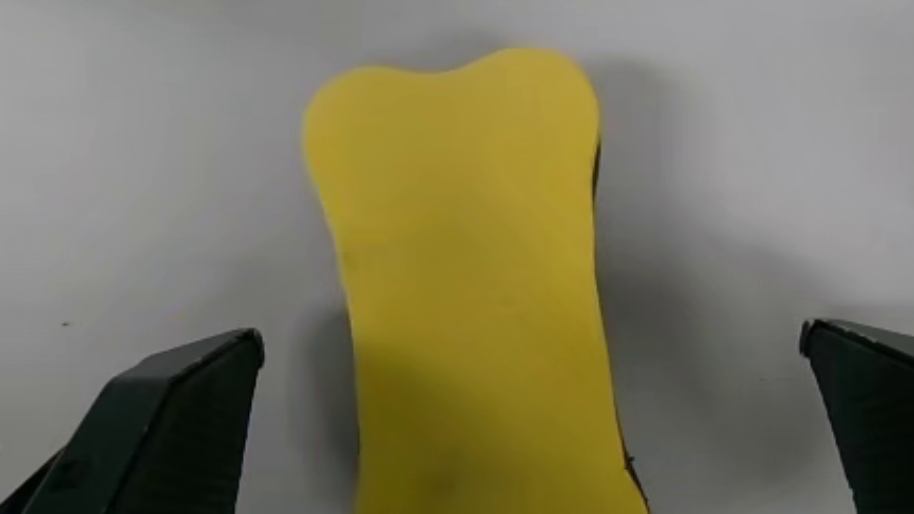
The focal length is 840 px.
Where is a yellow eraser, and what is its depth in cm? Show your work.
Position in the image: (500, 502)
Edge pixels: (356, 362), (603, 336)
Apparent span = sqrt((603 - 356)**2 + (362 - 336)**2) = 248 px
Real span ~ 2.8 cm
Depth = focal length * real span / apparent span = 840 * 2.8 / 248 = 9.5 cm
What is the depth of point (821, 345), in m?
0.094
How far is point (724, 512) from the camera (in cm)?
10.6
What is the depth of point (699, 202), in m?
0.115
